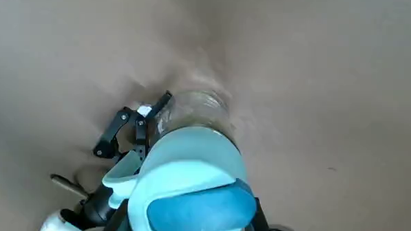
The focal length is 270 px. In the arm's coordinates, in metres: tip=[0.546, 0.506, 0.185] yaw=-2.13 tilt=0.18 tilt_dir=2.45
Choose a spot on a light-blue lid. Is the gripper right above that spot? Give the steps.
Light-blue lid: at (193, 177)
Going straight down, the gripper lands at: (192, 206)
Gap right in the picture ~ 0.003 m
Gap up in the picture ~ 0.035 m
Picture right, in the arm's axes = (cos(yaw), sin(yaw)) = (cos(-2.13), sin(-2.13)) = (-0.531, -0.848)
Picture up, in the arm's axes = (-sin(yaw), cos(yaw)) = (0.848, -0.531)
Move = gap right * picture right + gap up * picture up = 0.003 * (-0.531, -0.848) + 0.035 * (0.848, -0.531) = (0.028, -0.021) m
New position = tip + move = (0.546, 0.506) + (0.028, -0.021) = (0.574, 0.485) m
Length of the move = sqrt(0.028**2 + (-0.021)**2) = 0.035 m
Lined up (within 0.02 m)? 0.035 >= 0.02, so no
